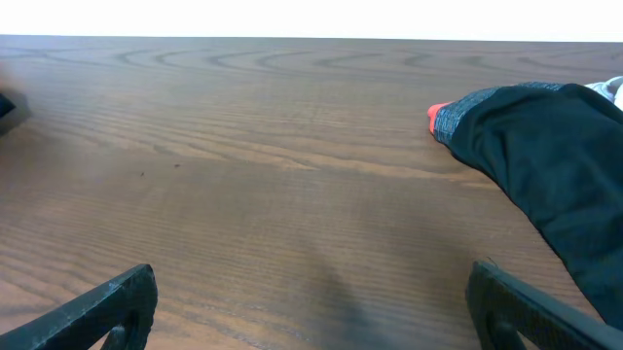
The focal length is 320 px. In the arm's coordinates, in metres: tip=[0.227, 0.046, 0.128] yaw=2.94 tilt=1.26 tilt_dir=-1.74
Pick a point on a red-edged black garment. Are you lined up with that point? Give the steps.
Red-edged black garment: pixel (545, 166)
Going straight down, the gripper lands: below the image
Gap right in the image ≈ 0.193 m
Gap up in the image ≈ 0.156 m
Image right, in the arm's axes = (cos(yaw), sin(yaw)) = (cos(2.94), sin(2.94)) = (-0.980, 0.200)
Image up, in the arm's axes = (-sin(yaw), cos(yaw)) = (-0.200, -0.980)
Move = gap right · image right + gap up · image up = 0.193 · (-0.980, 0.200) + 0.156 · (-0.200, -0.980) = (-0.220, -0.114) m
Target = tip + move = (0.227, 0.046) + (-0.220, -0.114) = (0.007, -0.068) m
Distance to move = √((-0.220)² + (-0.114)²) = 0.248 m
Lined up (within 0.02 m)? 0.248 ≥ 0.02, so no
